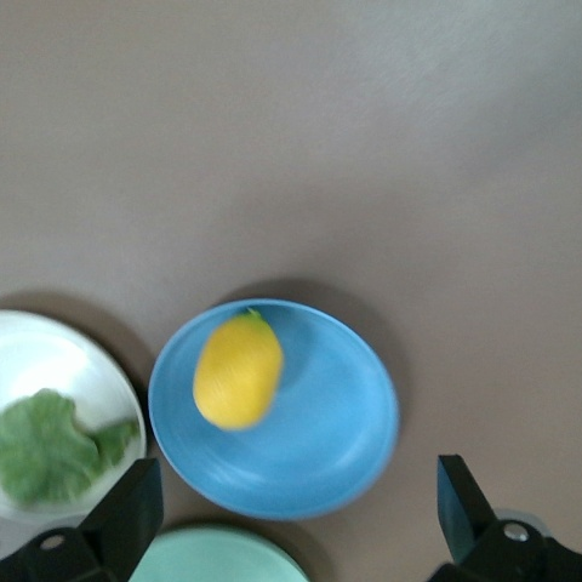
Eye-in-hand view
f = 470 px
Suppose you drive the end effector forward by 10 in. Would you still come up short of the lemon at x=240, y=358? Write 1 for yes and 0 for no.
0
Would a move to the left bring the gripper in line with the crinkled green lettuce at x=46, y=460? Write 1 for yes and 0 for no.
1
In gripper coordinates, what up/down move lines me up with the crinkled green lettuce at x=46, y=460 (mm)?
117 down
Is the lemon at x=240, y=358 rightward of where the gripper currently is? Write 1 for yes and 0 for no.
0
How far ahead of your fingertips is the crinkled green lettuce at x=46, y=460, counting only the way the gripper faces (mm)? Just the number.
240
